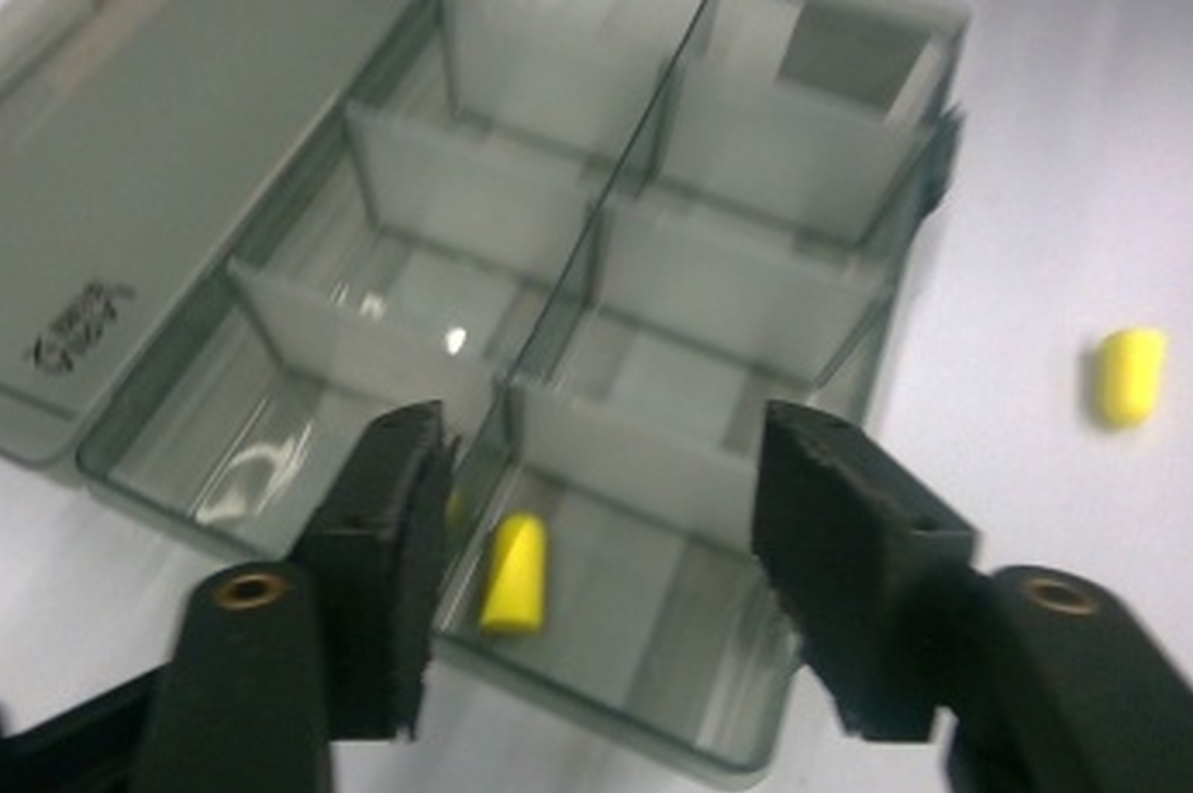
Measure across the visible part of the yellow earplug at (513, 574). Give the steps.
Real span ≈ 2.4 cm
Opposite edges: (511, 633), (516, 516)
Span in pixels = √((516 − 511)² + (633 − 516)²) = 117 px
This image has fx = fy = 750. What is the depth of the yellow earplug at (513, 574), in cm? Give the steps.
Distance = focal length × real span ÷ span in pixels = 750 × 2.4 ÷ 117 = 15.4 cm
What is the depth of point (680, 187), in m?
0.215
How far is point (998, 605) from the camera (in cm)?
6.6
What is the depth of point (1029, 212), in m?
0.218
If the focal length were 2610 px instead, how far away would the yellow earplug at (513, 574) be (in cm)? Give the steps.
Distance = focal length × real span ÷ span in pixels = 2610 × 2.4 ÷ 117 = 53.5 cm
